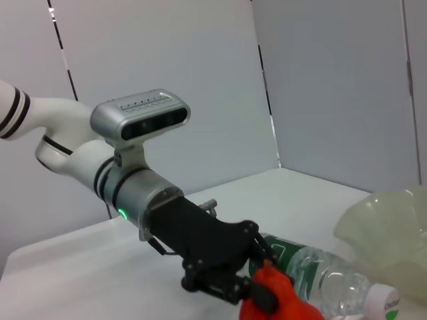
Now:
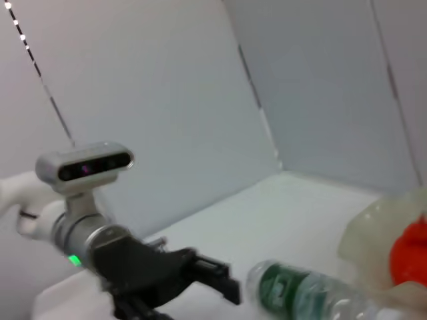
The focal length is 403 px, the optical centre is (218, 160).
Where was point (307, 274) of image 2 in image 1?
[301, 247]
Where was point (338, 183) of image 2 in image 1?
[335, 185]
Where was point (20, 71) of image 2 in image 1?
[39, 28]
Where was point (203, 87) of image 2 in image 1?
[215, 75]
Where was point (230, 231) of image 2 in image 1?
[223, 215]
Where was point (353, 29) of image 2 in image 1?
[374, 28]
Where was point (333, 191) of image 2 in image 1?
[330, 191]
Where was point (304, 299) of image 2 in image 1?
[297, 268]
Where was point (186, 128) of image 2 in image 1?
[192, 112]
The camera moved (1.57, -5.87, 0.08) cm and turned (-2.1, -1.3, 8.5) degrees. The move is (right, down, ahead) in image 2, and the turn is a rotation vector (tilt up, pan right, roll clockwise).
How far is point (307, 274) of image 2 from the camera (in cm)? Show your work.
Match in image 1: (301, 247)
Lens distortion: small
Corrected for the turn = (301, 247) rotated by (2.1, 1.3, -8.5) degrees = (321, 218)
Parallax in y = 218 - 274 = -56 px
Pixels from centre = 218 - 160 = 58 px
Depth = (focal length × move down - pixels from centre × move ahead) / parallax = (403 × (-5.87) - 58 × 0.08) / (-56) = (-2365.61 - 4.64) / (-56) = -2370.25 / (-56) = 42.3 cm
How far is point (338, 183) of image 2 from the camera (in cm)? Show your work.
Match in image 1: (335, 185)
Lens distortion: small
Corrected for the turn = (335, 185) rotated by (2.1, 1.3, -8.5) degrees = (346, 152)
Parallax in y = 152 - 183 = -31 px
Pixels from centre = 152 - 160 = -8 px
Depth = (focal length × move down - pixels from centre × move ahead) / parallax = (403 × (-5.87) - (-8) × 0.08) / (-31) = (-2365.61 - (-0.64)) / (-31) = -2364.97 / (-31) = 76.3 cm
